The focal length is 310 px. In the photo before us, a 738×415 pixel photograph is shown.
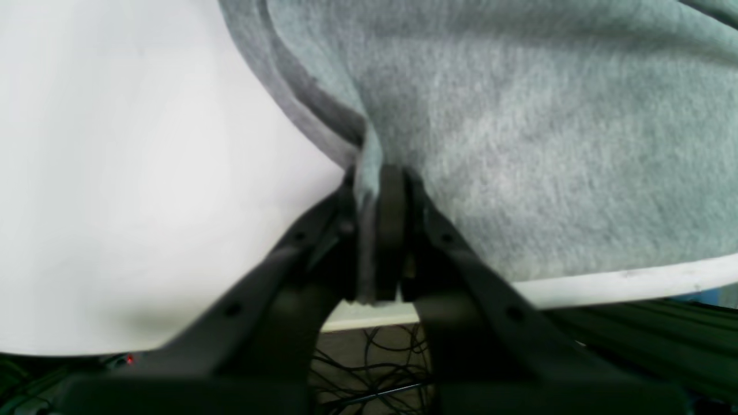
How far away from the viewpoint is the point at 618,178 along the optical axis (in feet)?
0.475

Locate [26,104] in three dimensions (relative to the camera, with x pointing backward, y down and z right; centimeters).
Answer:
(-11.6, -4.1, -13.3)

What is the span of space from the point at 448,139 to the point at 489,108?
2.3 centimetres

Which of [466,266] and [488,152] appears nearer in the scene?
[466,266]

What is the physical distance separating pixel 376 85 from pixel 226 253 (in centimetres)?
9.3

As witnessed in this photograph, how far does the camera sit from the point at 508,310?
6.5 cm

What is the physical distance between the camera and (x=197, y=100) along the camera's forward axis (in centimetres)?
12.4

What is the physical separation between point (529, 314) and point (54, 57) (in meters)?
0.180

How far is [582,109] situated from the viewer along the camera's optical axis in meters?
0.143

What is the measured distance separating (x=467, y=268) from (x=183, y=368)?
0.060 metres

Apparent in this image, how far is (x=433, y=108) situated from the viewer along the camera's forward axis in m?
0.133

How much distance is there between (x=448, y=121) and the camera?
5.25 inches

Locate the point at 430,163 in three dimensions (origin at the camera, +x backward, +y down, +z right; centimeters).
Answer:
(-13.3, -2.0, 2.3)

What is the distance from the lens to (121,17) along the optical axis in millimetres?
117

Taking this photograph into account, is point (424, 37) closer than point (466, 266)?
No

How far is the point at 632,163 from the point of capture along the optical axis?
5.73 inches

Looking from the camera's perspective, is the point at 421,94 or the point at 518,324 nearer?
the point at 518,324
